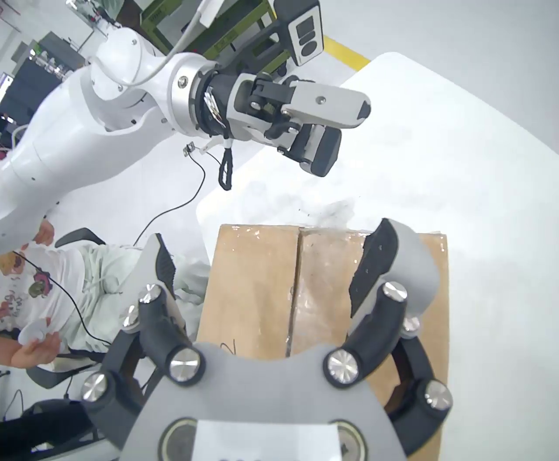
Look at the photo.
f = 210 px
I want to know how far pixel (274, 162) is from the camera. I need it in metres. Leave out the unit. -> 0.485
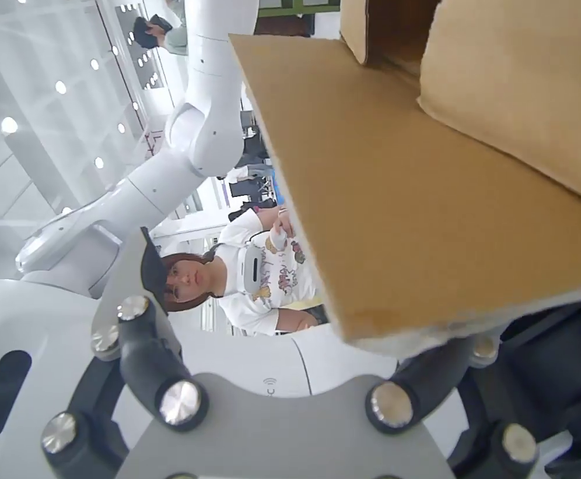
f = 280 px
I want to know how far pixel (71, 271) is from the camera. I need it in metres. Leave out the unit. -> 0.386
